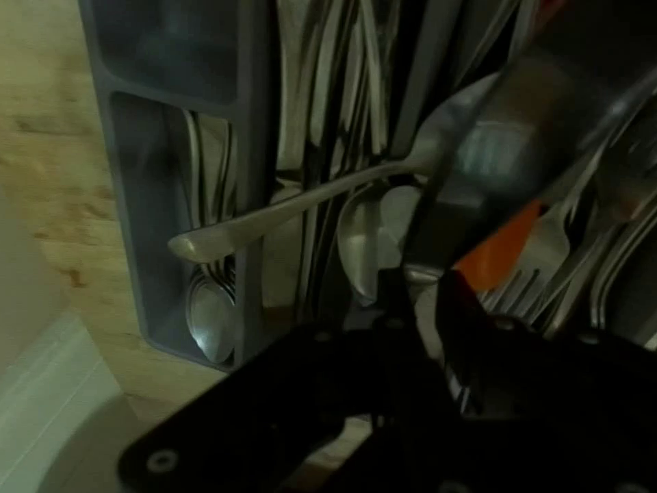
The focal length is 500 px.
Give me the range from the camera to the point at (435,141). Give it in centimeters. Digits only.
19.3
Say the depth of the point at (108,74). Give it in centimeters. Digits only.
21.0
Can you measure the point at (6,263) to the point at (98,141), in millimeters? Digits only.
1646
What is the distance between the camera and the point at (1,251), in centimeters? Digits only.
163.2
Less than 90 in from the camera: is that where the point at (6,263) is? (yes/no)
yes
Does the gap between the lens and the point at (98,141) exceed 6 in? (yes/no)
yes
